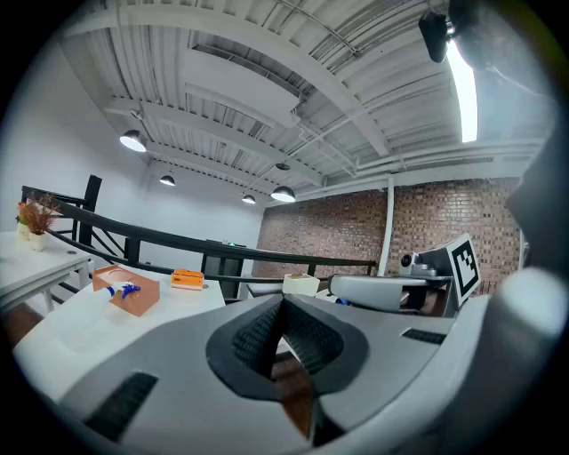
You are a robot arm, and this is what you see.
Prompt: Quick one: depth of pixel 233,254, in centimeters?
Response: 93.1 cm

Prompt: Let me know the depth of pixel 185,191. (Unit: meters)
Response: 5.170 m

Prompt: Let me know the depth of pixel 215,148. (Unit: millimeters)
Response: 3447 mm

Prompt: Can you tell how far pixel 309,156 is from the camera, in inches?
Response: 128.8 in

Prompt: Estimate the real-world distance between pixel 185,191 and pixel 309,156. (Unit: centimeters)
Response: 552.6 cm

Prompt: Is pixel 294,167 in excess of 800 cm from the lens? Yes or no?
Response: no

